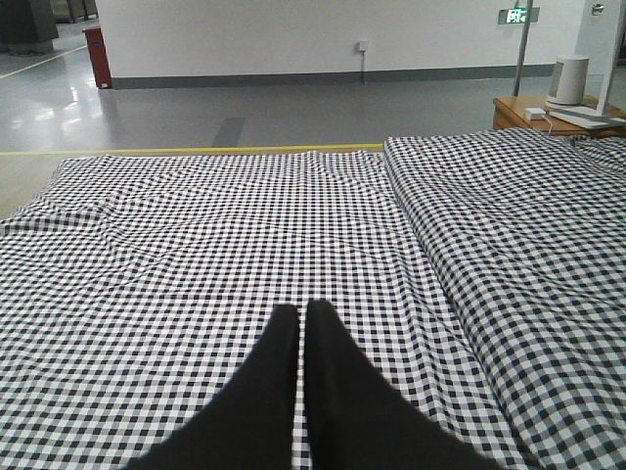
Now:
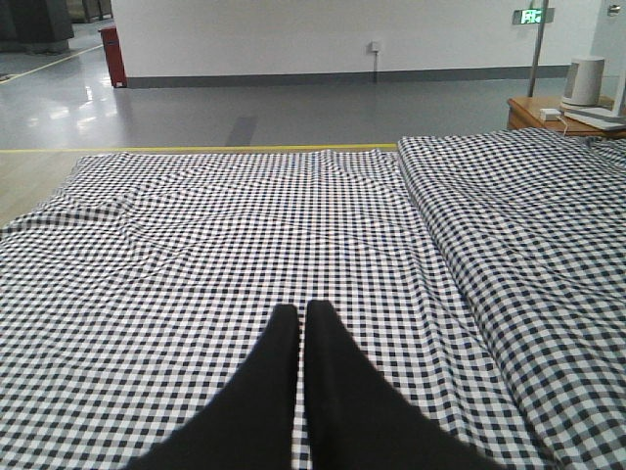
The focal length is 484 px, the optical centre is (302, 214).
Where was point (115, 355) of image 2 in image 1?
[94, 366]
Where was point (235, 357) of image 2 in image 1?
[217, 366]
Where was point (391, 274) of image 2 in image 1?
[377, 277]
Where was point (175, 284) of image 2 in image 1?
[157, 290]
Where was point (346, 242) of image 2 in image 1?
[332, 245]
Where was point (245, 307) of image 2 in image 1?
[229, 314]
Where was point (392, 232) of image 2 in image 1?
[378, 234]
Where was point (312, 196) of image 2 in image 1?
[298, 198]
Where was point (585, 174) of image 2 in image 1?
[569, 174]
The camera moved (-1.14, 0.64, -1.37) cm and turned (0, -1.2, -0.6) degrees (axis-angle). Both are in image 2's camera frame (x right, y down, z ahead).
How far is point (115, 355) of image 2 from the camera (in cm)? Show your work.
In image 1: (94, 366)
Lens distortion: small
With the camera's turn undone = (94, 366) rotated by (0, 1.2, 0.6) degrees = (104, 363)
Parallax in x = 104 − 115 = -11 px
Pixels from centre = 104 − 302 = -198 px
Depth = (focal length × move right − pixels from centre × move ahead) / parallax = (484 × (-1.14) − (-198) × (-1.37)) / (-11) = (-551.76 − 271.26) / (-11) = -823.02 / (-11) = 74.8 cm
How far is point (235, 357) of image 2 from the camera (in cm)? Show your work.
In image 1: (217, 366)
Lens distortion: small
With the camera's turn undone = (217, 366) rotated by (0, 1.2, 0.6) degrees = (226, 365)
Parallax in x = 226 − 235 = -9 px, too small to triangulate
Depth ≈ 73.1 cm
